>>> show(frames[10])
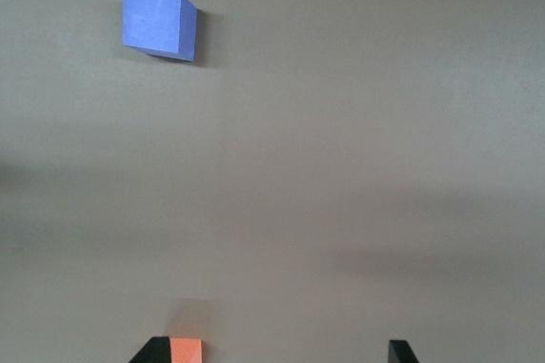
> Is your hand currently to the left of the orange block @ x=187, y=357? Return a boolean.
False
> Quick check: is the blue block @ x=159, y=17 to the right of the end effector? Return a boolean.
False
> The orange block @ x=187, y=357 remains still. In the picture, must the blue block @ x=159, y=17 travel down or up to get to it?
Down
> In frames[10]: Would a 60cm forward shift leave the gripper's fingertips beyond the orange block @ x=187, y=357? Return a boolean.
True
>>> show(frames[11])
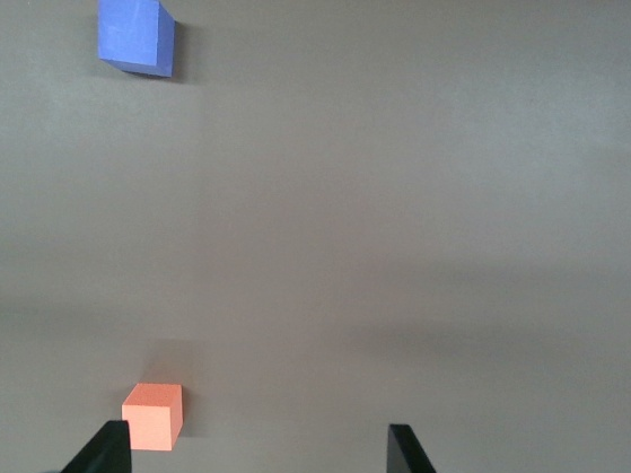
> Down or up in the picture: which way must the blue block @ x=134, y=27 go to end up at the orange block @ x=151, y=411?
Down
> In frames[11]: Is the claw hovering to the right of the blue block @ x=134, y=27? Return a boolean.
True
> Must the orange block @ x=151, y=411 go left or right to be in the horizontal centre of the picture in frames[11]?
Right
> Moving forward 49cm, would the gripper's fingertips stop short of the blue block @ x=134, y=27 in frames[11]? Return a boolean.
False
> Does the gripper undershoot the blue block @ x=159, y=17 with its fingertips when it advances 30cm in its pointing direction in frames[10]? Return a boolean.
False
